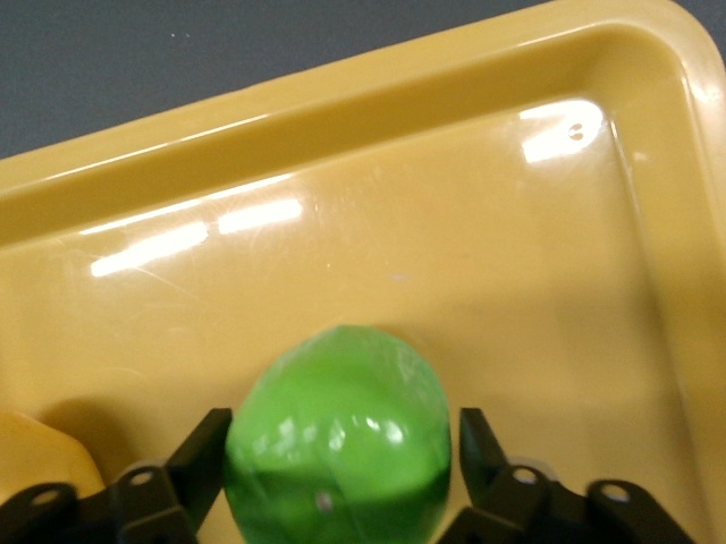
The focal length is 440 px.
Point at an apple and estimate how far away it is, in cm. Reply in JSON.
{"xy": [337, 438], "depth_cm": 11.5}
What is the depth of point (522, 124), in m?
0.170
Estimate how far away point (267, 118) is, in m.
0.152
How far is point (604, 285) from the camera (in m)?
0.170
